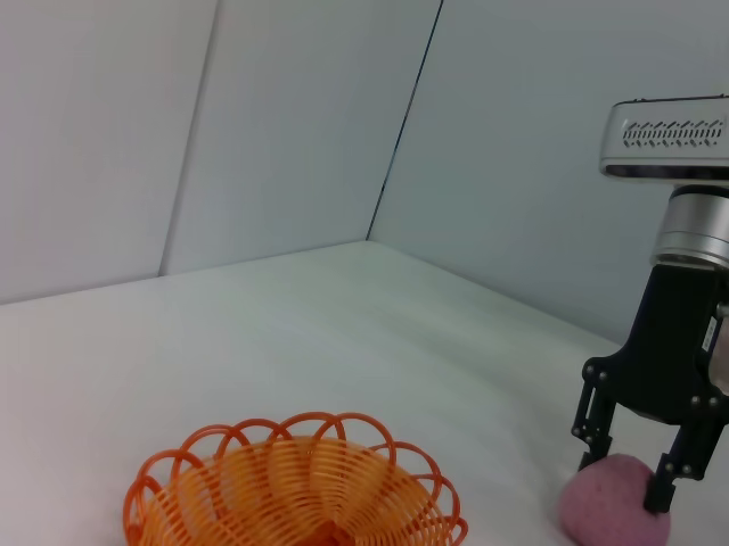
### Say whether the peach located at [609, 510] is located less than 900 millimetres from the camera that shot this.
yes

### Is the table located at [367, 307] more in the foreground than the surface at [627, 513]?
no

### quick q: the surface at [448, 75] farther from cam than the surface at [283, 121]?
yes

